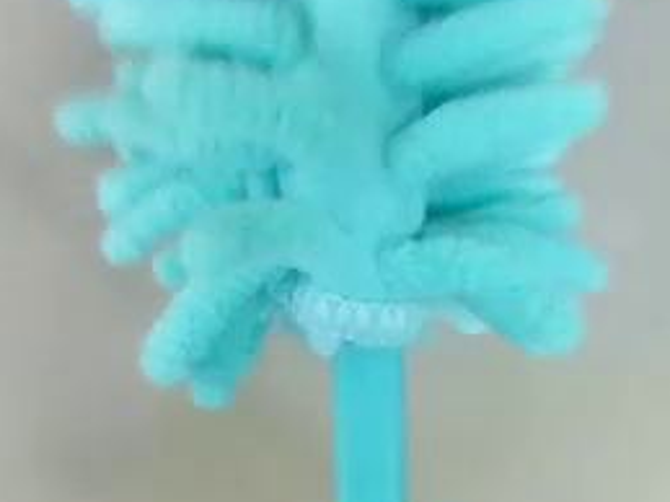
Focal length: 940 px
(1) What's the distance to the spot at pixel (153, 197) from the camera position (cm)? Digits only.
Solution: 12.1
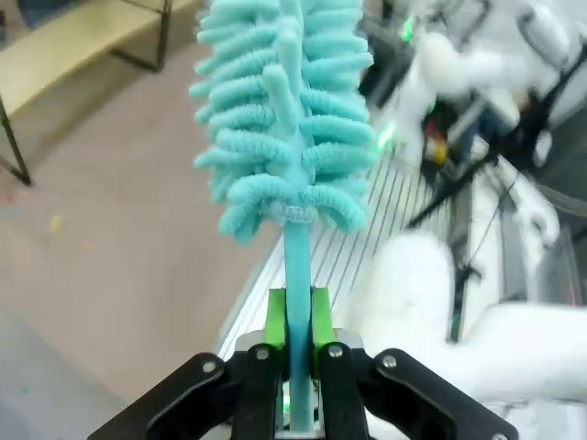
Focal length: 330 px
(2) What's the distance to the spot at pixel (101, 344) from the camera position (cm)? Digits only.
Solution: 40.8
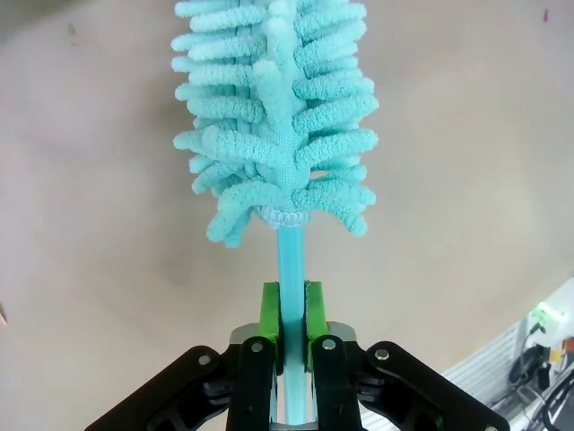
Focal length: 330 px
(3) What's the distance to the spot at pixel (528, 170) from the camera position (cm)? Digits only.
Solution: 29.3
